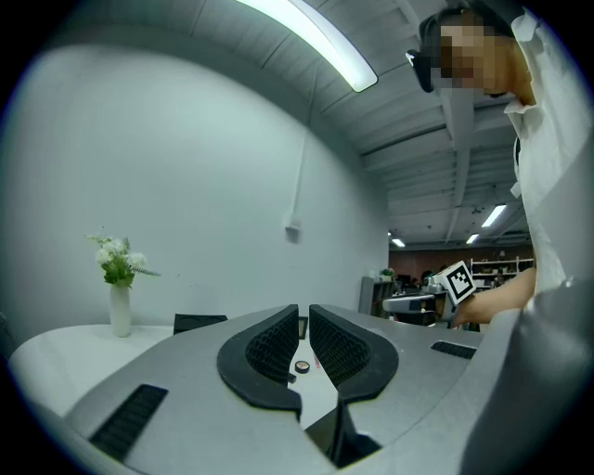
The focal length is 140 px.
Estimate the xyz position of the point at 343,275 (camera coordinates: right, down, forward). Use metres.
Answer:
(0.390, 0.343, 1.194)

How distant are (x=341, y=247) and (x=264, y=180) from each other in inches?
32.08

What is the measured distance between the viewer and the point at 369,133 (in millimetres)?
1309

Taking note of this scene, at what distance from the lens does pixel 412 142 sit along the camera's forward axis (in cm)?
121.0

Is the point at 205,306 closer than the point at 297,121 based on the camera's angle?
Yes

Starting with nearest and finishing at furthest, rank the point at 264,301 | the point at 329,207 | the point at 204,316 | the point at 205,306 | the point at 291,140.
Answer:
the point at 204,316 → the point at 205,306 → the point at 264,301 → the point at 291,140 → the point at 329,207

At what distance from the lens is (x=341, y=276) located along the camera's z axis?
3.820 feet

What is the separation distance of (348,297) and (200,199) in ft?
4.45

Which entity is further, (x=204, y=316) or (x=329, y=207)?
(x=329, y=207)

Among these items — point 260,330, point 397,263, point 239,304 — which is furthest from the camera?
point 397,263

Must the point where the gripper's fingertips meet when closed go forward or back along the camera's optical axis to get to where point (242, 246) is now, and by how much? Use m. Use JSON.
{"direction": "forward", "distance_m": 0.542}

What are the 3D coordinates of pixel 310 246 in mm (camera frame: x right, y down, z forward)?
(72, 66, 945)

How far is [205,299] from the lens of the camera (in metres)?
0.52

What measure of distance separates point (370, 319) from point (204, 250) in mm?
648

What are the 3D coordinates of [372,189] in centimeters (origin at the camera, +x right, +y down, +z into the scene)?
(103.1, -66.6, 181.2)

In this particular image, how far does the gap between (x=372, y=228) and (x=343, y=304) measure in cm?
104.5

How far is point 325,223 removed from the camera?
3.493ft

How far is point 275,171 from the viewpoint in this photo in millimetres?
795

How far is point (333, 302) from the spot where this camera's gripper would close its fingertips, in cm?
112.6

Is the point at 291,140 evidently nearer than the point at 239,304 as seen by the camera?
No

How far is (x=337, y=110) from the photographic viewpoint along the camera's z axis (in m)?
1.12

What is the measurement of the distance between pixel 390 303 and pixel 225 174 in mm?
781

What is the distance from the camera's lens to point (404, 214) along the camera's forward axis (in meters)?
2.70

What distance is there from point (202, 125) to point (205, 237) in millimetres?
569

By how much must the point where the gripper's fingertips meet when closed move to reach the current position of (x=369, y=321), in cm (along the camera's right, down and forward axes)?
(3.3, -0.4, -4.0)

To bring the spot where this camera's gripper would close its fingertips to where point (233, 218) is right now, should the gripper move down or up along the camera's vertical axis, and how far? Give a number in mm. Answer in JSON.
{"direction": "up", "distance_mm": 140}

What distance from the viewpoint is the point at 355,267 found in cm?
134.7
